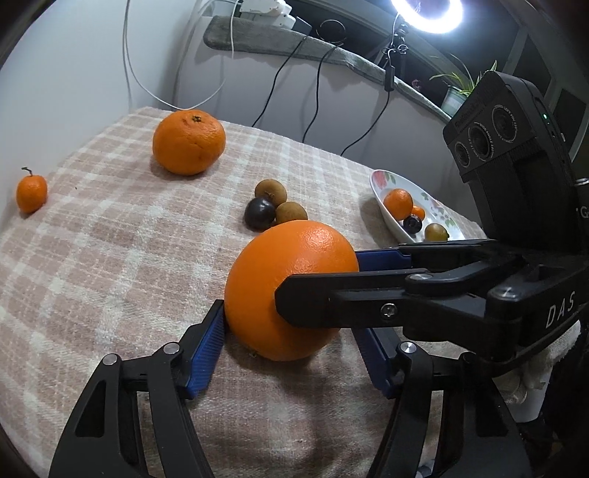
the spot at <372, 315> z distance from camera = 0.061 metres
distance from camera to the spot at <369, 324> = 0.062 metres
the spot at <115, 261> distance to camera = 0.112 metres
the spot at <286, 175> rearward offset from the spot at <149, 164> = 0.062 metres
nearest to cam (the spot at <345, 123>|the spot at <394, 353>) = the spot at <394, 353>
